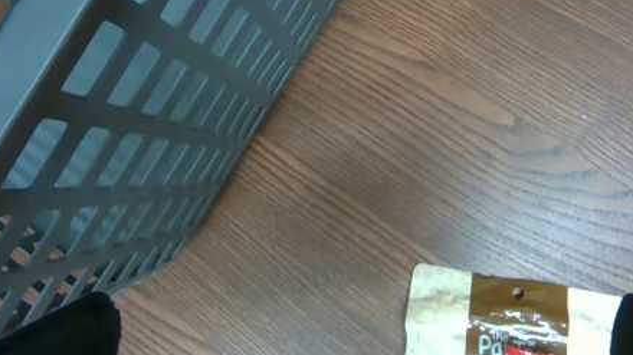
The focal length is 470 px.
Is the camera more than 62 centimeters away from point 314,104? True or false?

False.

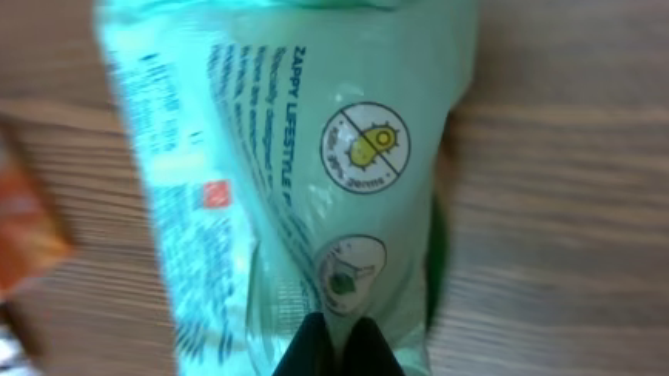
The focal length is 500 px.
Is the camera more than 10 centimeters away from point 76,250? True or false?

True.

